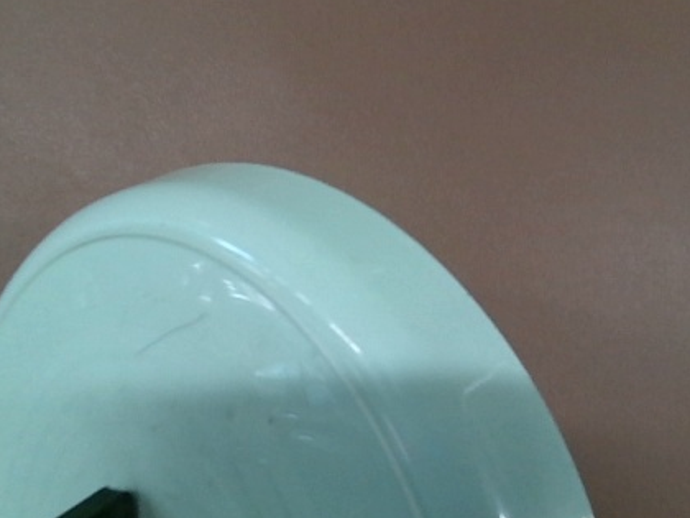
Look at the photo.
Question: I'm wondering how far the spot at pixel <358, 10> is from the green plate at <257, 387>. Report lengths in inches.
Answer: Around 6.7 in, point to point.

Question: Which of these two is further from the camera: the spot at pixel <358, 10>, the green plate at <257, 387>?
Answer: Looks like the spot at pixel <358, 10>.

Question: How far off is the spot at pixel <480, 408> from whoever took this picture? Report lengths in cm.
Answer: Roughly 9.6 cm.

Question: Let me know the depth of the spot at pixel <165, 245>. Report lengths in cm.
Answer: Maybe 11.2 cm.

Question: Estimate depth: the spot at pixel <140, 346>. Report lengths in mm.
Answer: Approximately 121 mm.

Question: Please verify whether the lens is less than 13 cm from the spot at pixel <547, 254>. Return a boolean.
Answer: False

